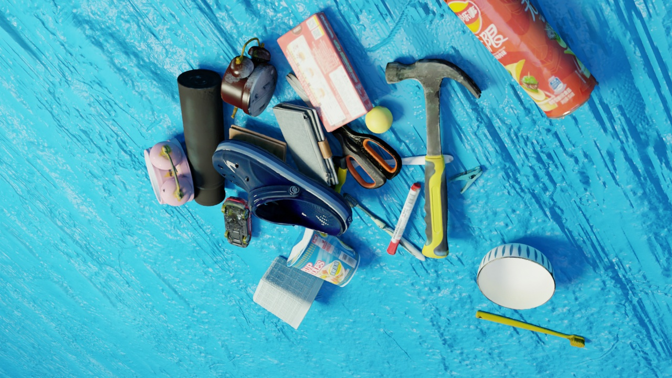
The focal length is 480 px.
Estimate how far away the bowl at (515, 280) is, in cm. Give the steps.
Opposite edges: (476, 280), (554, 280)
Actual span across the line of sight ≈ 12.6 cm
Span in the image = 554 − 476 = 78 px
Distance = focal length × actual span ÷ span in the image = 480 × 12.6 ÷ 78 = 77.5 cm
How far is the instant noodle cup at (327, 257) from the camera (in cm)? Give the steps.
Opposite edges: (294, 245), (356, 269)
Actual span across the line of sight ≈ 12.2 cm
Span in the image = √((356 − 294)² + (269 − 245)²) = 66 px
Distance = focal length × actual span ÷ span in the image = 480 × 12.2 ÷ 66 = 88.7 cm
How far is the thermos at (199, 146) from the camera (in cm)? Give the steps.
Opposite edges: (198, 69), (208, 206)
Actual span across the line of sight ≈ 23.7 cm
Span in the image = √((208 − 198)² + (206 − 69)²) = 137 px
Distance = focal length × actual span ÷ span in the image = 480 × 23.7 ÷ 137 = 83.0 cm
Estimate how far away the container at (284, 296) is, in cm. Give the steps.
Opposite edges: (262, 276), (310, 305)
Actual span across the line of sight ≈ 11.5 cm
Span in the image = √((310 − 262)² + (305 − 276)²) = 56 px
Distance = focal length × actual span ÷ span in the image = 480 × 11.5 ÷ 56 = 98.6 cm
